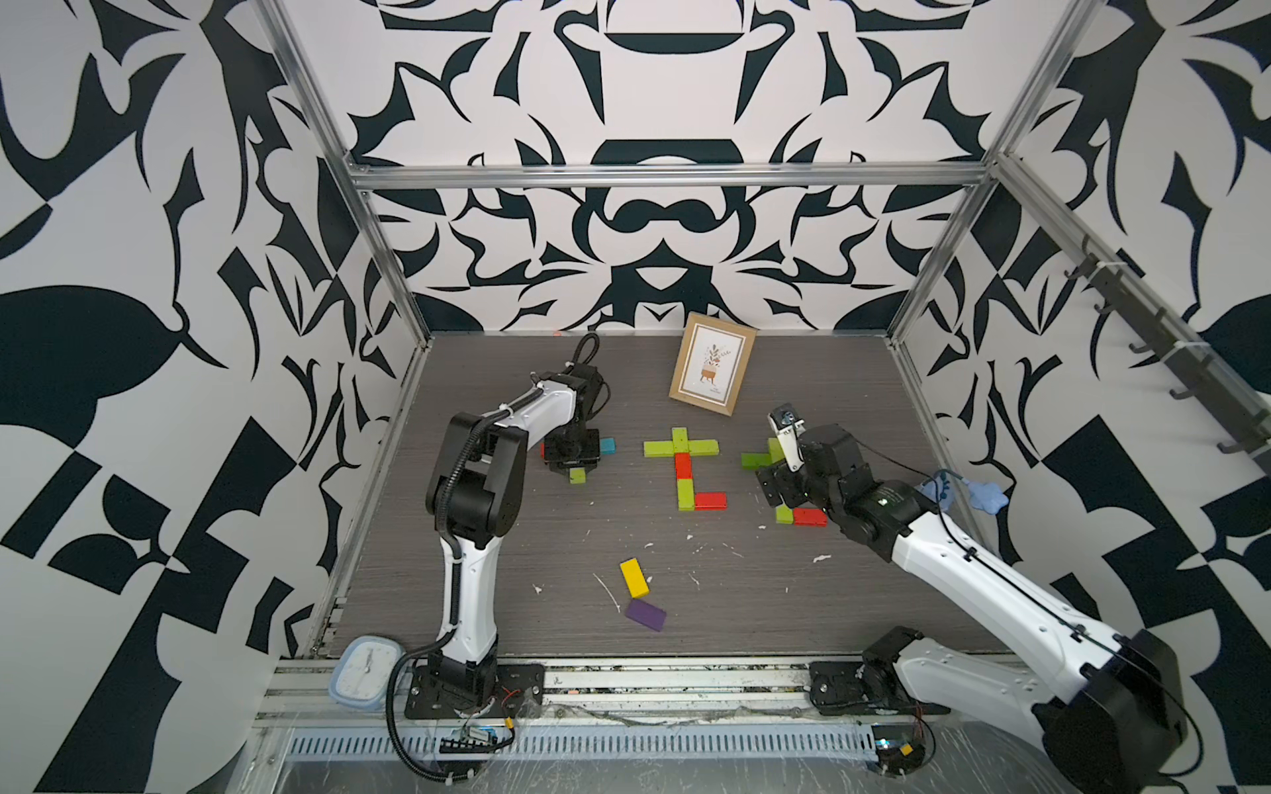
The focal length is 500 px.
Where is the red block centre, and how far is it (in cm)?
(683, 463), 99.7 cm
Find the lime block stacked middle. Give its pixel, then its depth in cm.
(681, 441), 102.5 cm
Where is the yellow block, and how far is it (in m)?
(633, 575), 0.857 m
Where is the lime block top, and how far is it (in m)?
(651, 449), 1.011 m
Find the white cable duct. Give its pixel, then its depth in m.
(300, 746), 0.715 m
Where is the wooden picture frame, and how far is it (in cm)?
(713, 358), 105.5 cm
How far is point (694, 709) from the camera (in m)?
0.746
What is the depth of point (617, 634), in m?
0.814
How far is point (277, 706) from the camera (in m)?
0.745
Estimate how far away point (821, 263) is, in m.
1.128
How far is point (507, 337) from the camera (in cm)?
124.6
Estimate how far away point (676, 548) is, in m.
0.905
